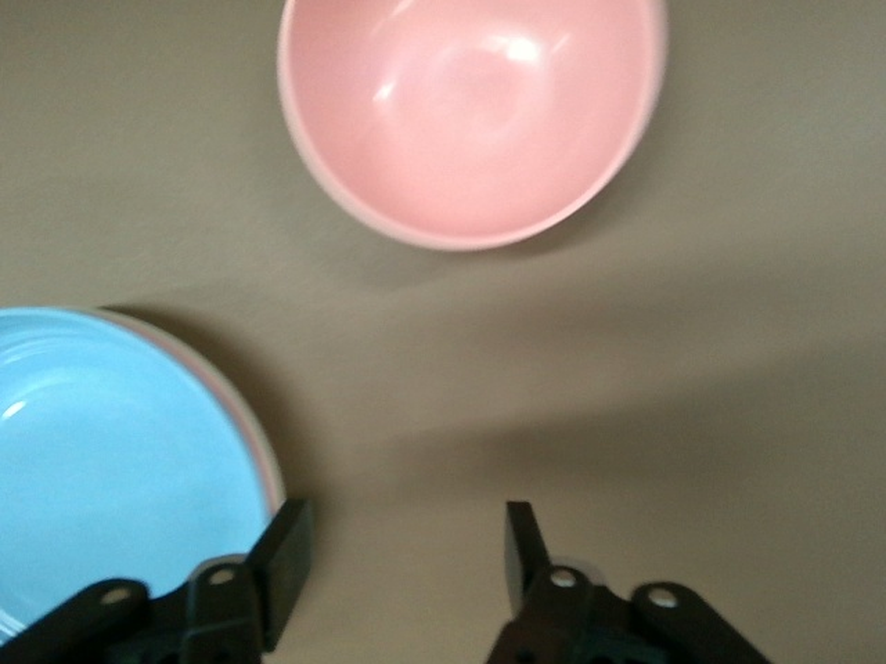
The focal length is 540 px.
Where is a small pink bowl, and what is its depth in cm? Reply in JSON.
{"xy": [471, 111], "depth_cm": 23.8}
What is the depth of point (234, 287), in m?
0.264
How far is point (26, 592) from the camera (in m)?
0.277
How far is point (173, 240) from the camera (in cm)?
26.4
